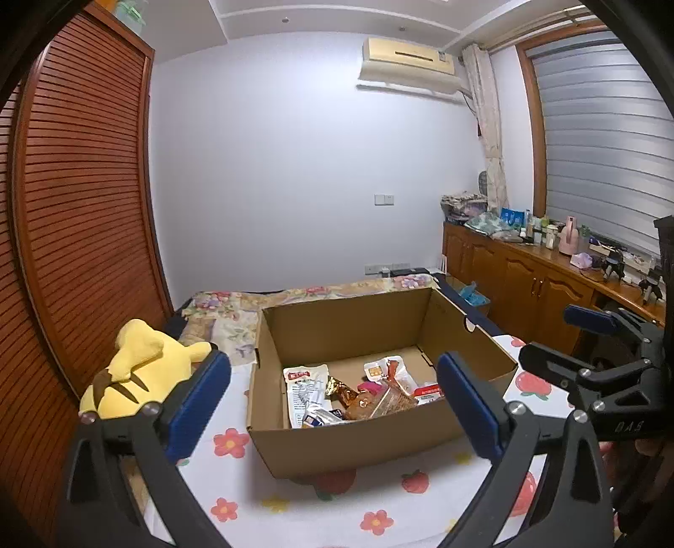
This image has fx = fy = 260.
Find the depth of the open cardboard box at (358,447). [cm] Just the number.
23
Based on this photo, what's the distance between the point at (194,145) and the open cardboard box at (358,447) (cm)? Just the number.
224
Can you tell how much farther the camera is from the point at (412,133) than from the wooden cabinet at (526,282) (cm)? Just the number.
61
